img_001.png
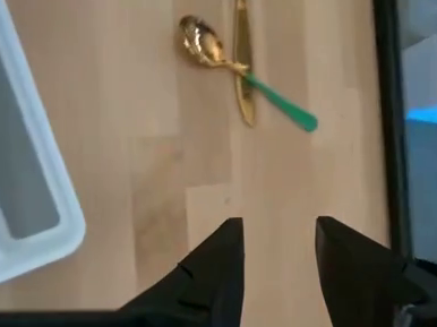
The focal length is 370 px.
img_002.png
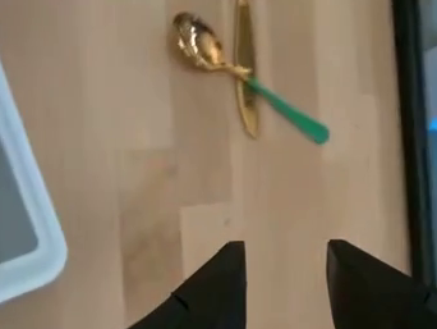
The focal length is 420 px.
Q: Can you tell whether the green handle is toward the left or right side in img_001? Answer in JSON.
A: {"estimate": "right"}
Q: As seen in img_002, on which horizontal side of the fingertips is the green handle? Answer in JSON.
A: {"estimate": "right"}
